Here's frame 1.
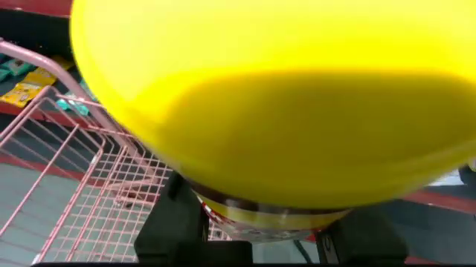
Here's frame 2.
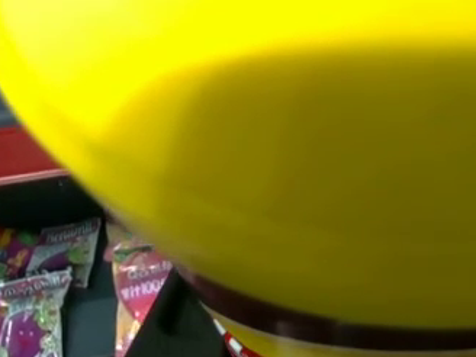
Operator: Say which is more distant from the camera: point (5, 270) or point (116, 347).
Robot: The more distant is point (5, 270).
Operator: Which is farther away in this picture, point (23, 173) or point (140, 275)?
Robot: Looks like point (140, 275).
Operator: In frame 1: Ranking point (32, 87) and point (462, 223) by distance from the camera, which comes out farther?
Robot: Point (462, 223), by depth.
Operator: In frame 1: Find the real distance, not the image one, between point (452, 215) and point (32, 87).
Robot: approx 181.2 cm
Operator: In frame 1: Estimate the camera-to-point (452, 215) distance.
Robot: Close to 105.8 cm.
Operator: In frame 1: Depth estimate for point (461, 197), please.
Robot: That's 69.2 cm.
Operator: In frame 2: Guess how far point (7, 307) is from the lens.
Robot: Roughly 69.8 cm from the viewpoint.
